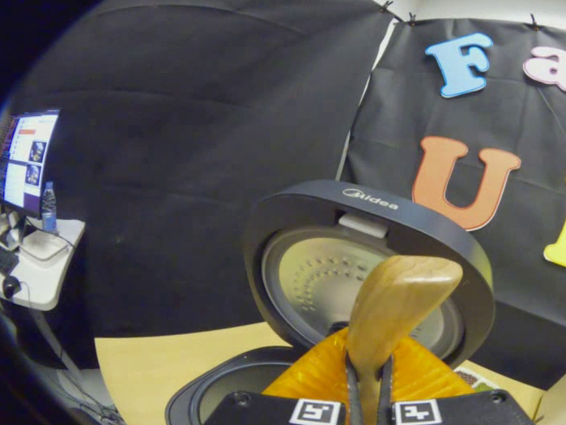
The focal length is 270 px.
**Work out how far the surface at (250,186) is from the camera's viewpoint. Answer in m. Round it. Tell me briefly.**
The camera sees the surface at (250,186) at a depth of 0.94 m.

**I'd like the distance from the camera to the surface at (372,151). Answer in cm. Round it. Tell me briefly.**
The camera is separated from the surface at (372,151) by 91 cm.

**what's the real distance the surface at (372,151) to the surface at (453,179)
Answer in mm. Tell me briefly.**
The surface at (372,151) and the surface at (453,179) are 342 mm apart.

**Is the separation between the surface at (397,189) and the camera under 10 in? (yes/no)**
no

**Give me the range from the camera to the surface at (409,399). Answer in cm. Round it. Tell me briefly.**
In camera coordinates, the surface at (409,399) has a depth of 6 cm.

